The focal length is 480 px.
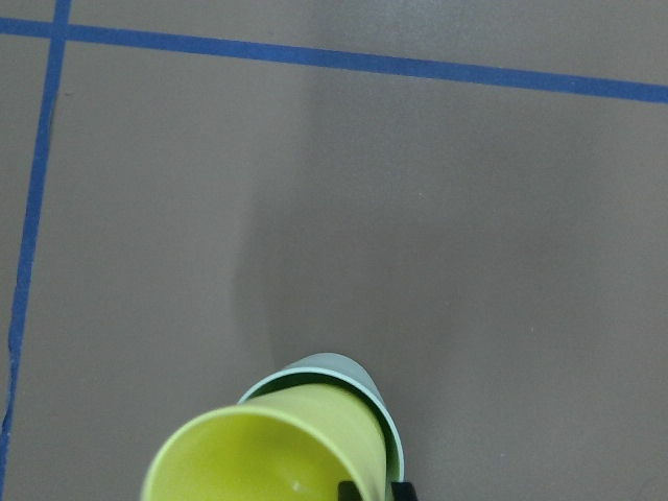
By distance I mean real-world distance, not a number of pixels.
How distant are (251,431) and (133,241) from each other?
17.5cm

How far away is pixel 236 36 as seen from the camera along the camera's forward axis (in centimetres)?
29.0

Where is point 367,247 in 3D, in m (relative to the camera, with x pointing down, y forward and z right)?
(0.000, 0.283, 0.020)

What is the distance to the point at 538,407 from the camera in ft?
0.907

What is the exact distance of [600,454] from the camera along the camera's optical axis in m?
0.274

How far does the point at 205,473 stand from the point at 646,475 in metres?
0.255

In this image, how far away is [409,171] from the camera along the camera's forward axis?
0.282 metres

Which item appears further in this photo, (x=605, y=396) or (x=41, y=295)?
(x=41, y=295)

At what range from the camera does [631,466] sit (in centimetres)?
27.2

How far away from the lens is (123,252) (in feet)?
0.966

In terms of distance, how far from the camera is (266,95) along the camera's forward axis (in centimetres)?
28.8

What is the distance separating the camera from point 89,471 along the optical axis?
11.62 inches

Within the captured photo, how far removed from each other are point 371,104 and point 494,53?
77mm

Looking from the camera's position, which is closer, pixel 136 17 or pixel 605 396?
pixel 605 396

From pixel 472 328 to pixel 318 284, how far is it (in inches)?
3.65

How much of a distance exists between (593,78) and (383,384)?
21.4 cm

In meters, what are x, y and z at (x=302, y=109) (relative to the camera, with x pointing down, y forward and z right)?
(-0.083, 0.286, -0.019)

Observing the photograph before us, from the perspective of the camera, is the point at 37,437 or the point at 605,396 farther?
the point at 37,437

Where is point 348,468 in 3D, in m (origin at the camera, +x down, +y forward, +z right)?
(0.066, 0.146, 0.004)

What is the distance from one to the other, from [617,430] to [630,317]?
0.065 meters

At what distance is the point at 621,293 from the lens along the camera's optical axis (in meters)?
0.273
